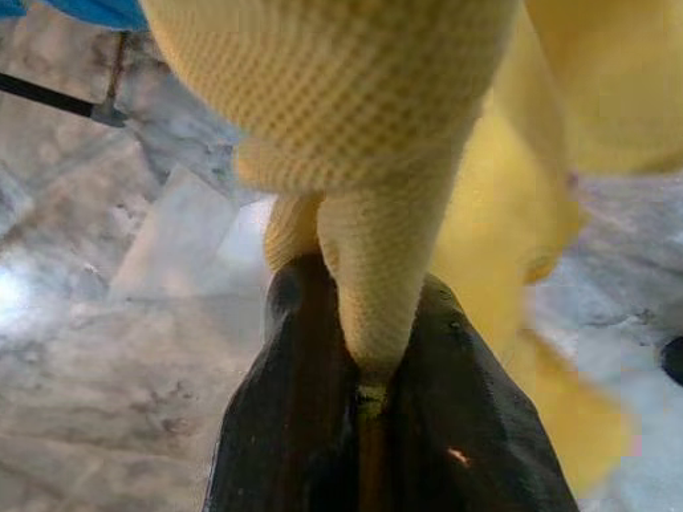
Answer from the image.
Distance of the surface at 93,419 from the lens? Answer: About 41.9 inches
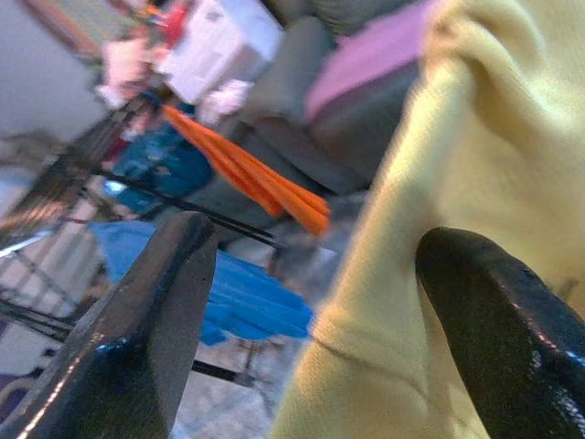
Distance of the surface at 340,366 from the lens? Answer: About 3.3 inches
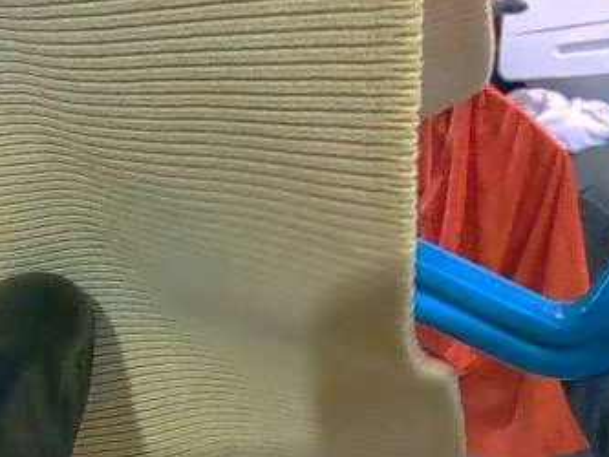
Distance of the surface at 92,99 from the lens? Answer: About 3.4 inches
